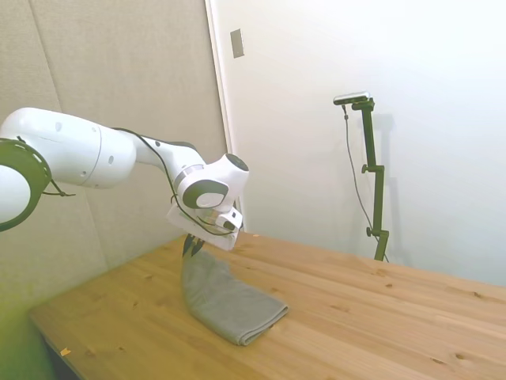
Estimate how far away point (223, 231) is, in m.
0.83
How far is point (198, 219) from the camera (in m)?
0.83
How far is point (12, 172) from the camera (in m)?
0.36
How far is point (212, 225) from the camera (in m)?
0.82
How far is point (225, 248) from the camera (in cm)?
85.4
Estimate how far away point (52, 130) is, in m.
0.44
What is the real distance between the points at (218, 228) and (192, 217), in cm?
7.5
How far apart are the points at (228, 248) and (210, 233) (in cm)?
6.8
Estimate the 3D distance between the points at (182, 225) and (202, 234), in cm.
6.1
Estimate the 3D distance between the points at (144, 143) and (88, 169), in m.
0.19
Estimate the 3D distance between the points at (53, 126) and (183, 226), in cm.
45.2
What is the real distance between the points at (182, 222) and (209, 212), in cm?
10.5
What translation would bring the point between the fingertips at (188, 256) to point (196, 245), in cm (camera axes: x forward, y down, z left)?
-3.5, -3.6, -3.0
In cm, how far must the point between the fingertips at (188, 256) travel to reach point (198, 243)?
6.9
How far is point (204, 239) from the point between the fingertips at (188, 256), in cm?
9.2
